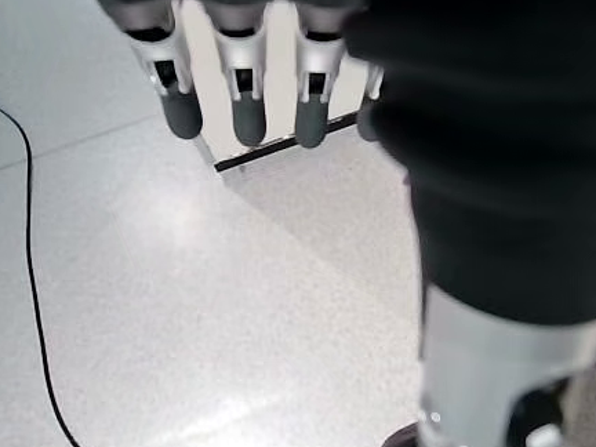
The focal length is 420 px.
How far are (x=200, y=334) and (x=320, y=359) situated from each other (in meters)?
0.175

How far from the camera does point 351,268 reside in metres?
0.602

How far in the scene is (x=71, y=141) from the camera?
2.500ft

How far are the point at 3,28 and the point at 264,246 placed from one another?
75.1 centimetres

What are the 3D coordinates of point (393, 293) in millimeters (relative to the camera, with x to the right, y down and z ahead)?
(131, 96, 580)

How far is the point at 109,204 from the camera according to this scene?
69.6 cm

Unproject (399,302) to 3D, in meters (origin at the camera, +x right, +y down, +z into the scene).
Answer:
(0.138, 0.108, 0.574)

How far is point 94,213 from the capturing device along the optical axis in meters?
0.692

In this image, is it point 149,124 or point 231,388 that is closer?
point 231,388

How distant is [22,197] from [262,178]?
418 millimetres

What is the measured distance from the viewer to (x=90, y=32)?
0.869m

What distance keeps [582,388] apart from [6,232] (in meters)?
0.871

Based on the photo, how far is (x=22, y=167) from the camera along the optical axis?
2.461 feet

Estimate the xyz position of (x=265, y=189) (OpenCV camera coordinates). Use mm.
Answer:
(-52, -52, 674)

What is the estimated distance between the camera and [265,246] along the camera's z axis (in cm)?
63.2

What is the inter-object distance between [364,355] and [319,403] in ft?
0.287

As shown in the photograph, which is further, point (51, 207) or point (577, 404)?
point (51, 207)

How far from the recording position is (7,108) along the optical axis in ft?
2.671

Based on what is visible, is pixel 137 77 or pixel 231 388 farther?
pixel 137 77

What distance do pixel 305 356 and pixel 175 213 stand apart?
309 mm

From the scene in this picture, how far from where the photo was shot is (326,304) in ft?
1.911
